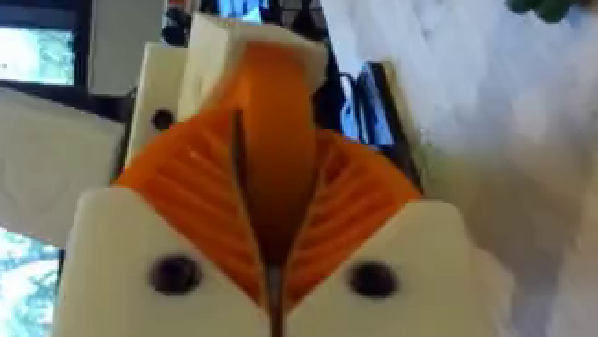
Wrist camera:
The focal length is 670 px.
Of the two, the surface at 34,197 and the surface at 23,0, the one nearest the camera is the surface at 34,197.
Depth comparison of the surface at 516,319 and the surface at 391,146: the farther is the surface at 391,146.
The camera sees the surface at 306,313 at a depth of 5.0in.
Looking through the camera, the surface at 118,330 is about 4.7in away.
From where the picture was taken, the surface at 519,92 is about 13.5in away.
